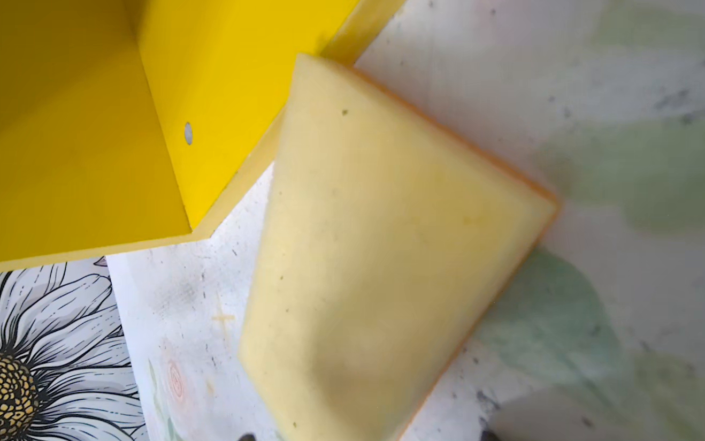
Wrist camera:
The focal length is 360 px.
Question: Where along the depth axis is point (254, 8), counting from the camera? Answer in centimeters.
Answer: 12.2 cm

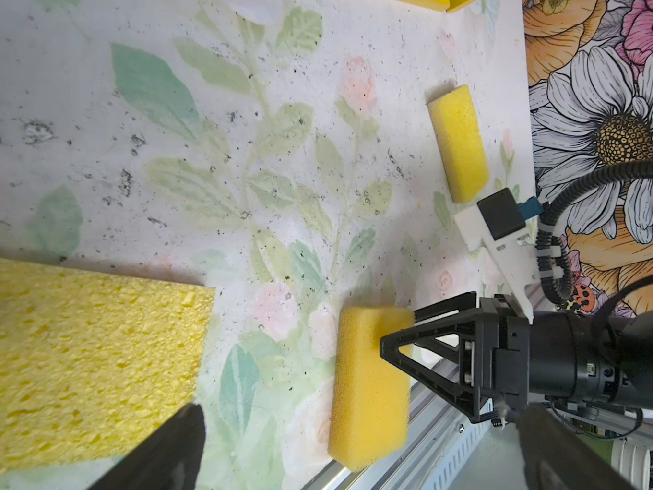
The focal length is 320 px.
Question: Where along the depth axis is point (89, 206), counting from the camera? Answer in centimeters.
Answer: 17.0 cm

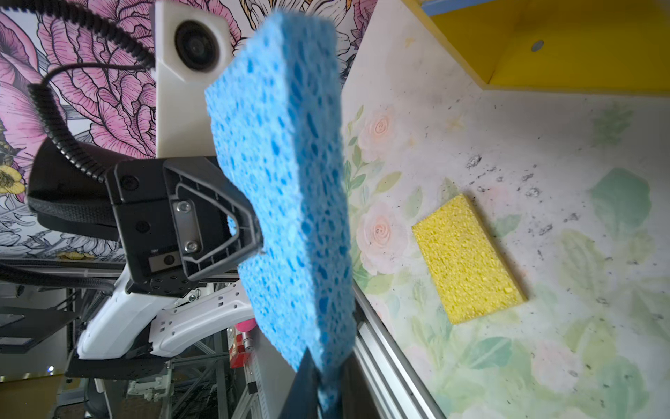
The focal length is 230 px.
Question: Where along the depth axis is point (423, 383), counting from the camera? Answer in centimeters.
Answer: 29.7 cm

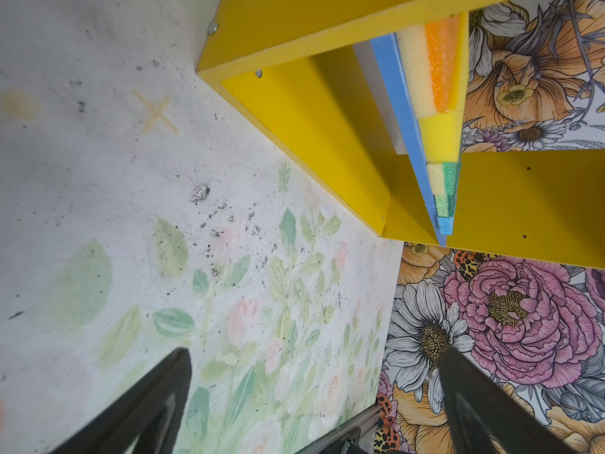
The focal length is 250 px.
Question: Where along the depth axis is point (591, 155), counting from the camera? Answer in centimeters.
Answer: 42.1 cm

